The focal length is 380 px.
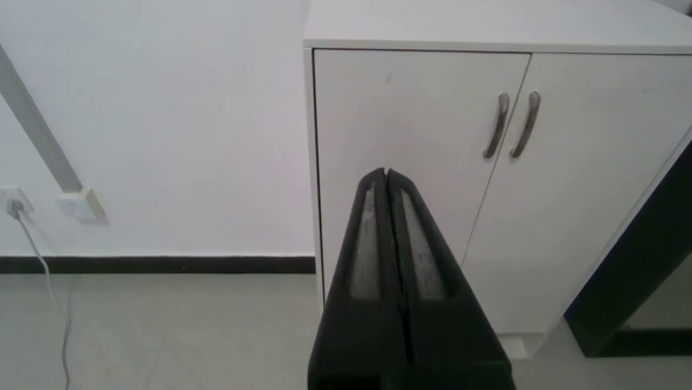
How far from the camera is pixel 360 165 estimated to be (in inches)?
19.88

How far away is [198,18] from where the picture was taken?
0.65 m

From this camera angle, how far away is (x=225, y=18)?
2.138ft

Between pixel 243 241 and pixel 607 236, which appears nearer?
pixel 607 236

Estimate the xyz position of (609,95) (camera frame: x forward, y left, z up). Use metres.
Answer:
(0.453, -0.317, 0.120)

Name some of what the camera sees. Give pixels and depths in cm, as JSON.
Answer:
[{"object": "handles", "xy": [500, 125], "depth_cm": 46.5}]

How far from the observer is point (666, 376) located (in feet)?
3.00

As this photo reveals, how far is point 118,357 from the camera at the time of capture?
92.4 centimetres

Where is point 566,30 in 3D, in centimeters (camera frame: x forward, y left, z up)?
(43.5, -25.4, 18.9)

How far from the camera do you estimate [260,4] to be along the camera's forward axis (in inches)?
25.08

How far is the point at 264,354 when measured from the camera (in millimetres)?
932

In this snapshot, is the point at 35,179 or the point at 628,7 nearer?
the point at 628,7

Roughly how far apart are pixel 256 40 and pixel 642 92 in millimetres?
579

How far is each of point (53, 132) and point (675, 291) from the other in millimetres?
1295

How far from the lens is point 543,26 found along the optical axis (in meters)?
0.45

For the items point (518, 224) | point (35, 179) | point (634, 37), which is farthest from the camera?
point (35, 179)

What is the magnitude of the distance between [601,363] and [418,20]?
968mm

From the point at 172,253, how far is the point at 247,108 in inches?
20.26
